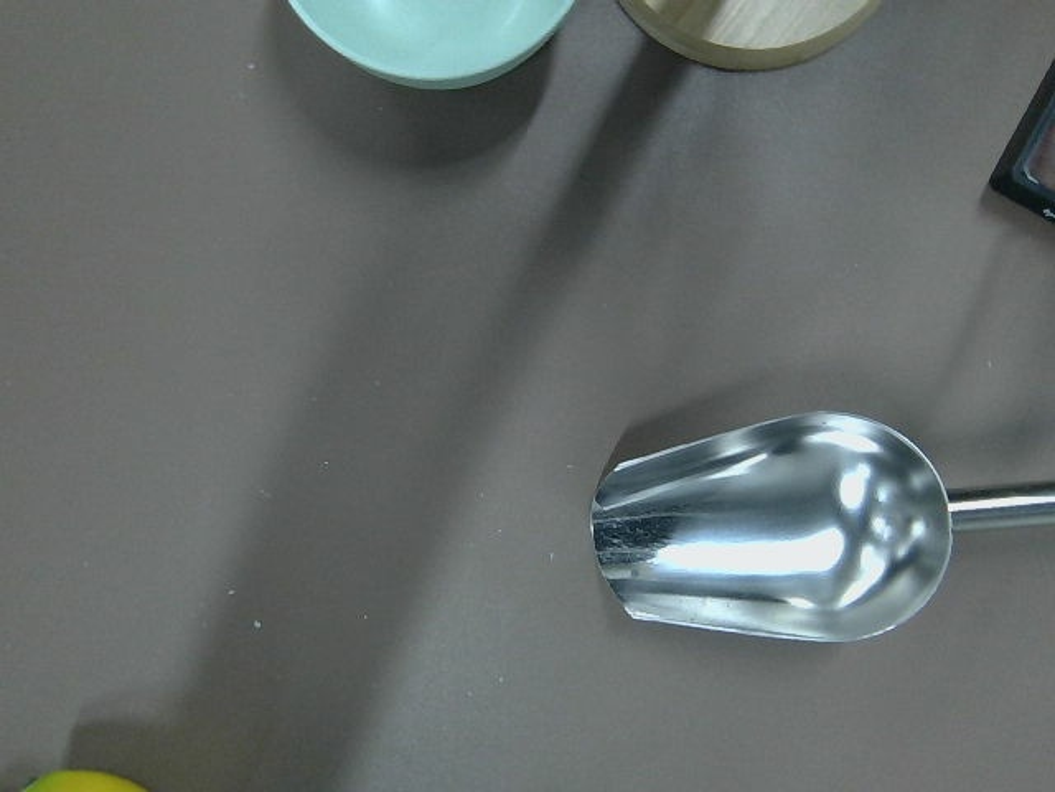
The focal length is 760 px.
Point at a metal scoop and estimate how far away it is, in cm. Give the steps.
Pixel: (800, 527)
Edge pixels: (823, 413), (823, 641)
Span in the image = 641 − 413 = 228 px
Real span ≈ 9.9 cm
Distance from the camera = focal length × real span / span in the image = 760 × 9.9 / 228 = 33.0 cm
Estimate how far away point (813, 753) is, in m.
0.362
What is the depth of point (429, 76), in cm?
30.6
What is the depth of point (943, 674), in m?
0.361
